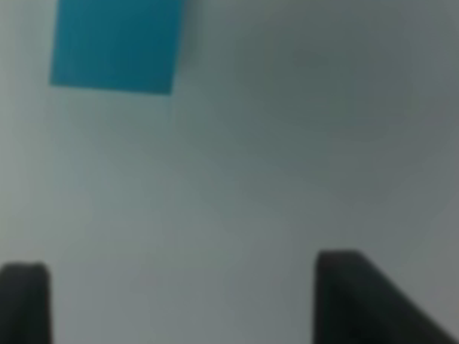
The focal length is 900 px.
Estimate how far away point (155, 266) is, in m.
0.34
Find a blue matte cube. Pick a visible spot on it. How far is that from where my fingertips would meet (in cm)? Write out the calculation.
Where the fingertips would meet: at (161, 298), depth: about 12.0 cm
Blue matte cube: at (118, 14), depth: about 29.6 cm
Ahead = object depth - fingertip depth = 29.6 - 12.0 = 17.6 cm
Right of the fingertips: about -1.1 cm
Down from the fingertips: about -5.0 cm
Distance = sqrt(ahead^2 + right^2 + down^2) = sqrt(17.6^2 + (-1.1)^2 + (-5.0)^2) = 18.3 cm
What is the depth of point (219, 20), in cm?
33.8
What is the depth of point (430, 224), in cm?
35.0
